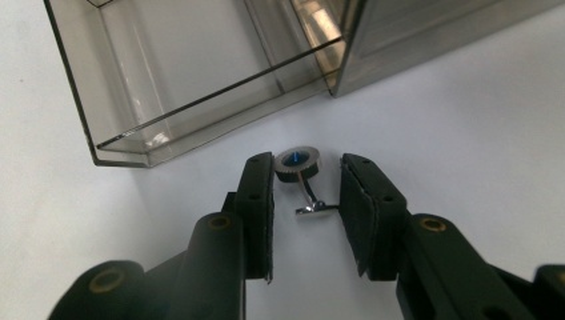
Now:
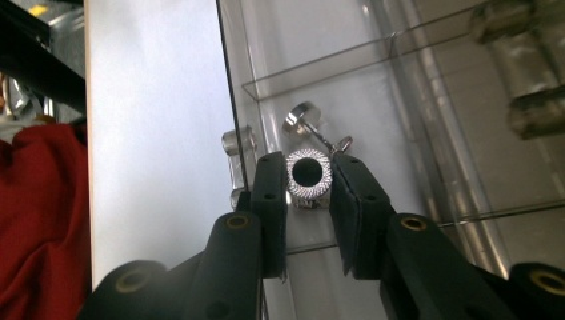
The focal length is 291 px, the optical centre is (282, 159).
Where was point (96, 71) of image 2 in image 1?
out of view
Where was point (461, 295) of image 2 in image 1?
on the gripper
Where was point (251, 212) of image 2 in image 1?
on the gripper
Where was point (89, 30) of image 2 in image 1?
out of view
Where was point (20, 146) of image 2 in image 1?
out of view
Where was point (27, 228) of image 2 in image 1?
out of view
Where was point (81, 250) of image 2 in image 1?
out of view
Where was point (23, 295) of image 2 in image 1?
out of view
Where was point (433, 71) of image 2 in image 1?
out of view
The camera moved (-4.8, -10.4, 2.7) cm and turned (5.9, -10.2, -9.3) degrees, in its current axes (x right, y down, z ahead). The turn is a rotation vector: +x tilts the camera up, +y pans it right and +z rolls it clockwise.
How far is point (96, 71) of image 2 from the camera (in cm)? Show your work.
Match in image 1: out of view, so can't triangulate
Depth ≈ 17.6 cm
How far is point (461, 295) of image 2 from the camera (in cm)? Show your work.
Match in image 1: it moves with the camera, so can't triangulate
Depth ≈ 4.9 cm
